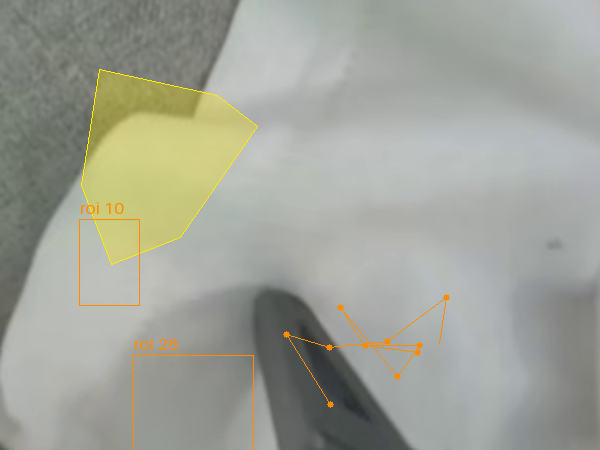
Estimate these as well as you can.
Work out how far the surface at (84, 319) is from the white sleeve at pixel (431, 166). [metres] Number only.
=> 0.051
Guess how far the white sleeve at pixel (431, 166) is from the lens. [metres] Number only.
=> 0.108
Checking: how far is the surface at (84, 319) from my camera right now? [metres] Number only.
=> 0.100
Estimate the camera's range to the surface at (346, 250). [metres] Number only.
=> 0.109
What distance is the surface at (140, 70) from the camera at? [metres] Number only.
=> 0.113
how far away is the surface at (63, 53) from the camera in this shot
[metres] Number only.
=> 0.108
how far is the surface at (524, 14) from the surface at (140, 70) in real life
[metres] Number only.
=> 0.053
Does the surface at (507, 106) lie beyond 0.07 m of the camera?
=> Yes
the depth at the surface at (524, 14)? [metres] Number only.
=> 0.104
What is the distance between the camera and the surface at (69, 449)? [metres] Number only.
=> 0.101
